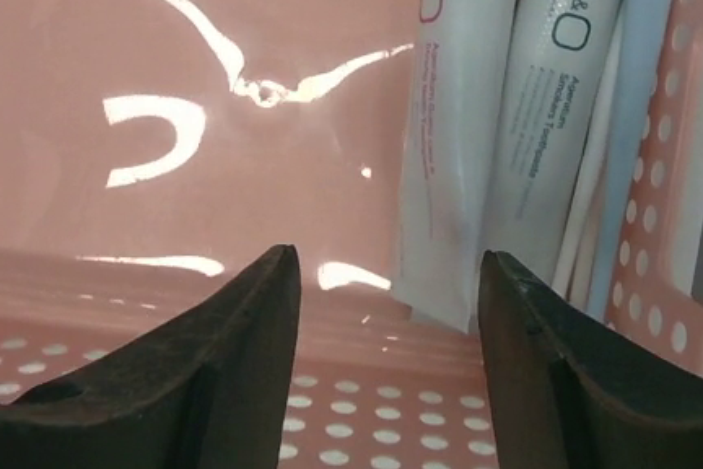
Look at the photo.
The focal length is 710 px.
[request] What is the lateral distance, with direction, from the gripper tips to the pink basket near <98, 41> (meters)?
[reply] 0.108 m to the left
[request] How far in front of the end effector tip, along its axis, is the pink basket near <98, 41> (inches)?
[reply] approx. 4.8 in
